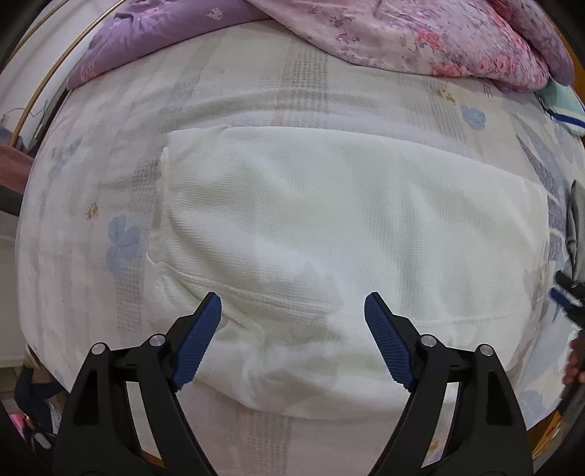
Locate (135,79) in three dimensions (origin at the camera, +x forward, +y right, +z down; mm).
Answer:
(326, -373, -366)

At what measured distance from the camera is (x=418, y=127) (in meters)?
0.26

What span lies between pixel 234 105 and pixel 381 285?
0.30 metres

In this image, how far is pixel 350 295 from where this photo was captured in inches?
7.86

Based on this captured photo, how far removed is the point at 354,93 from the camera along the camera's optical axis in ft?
0.89

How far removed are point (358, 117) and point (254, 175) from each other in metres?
0.16

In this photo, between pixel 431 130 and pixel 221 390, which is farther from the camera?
pixel 431 130

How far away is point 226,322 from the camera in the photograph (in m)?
0.21

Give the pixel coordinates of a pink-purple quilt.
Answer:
[421,37]

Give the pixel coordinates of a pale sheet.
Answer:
(110, 165)

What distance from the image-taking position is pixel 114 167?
0.28m

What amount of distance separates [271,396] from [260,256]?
0.15 metres

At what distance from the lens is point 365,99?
26.8 centimetres

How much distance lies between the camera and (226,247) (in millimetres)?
213

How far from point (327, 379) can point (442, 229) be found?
0.657 feet

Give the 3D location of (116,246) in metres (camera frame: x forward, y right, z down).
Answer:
(0.254, -0.263, 0.016)

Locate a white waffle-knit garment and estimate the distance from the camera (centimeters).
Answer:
[329, 227], 21.9 centimeters

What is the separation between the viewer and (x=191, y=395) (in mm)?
206

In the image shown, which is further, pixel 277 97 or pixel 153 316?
pixel 277 97
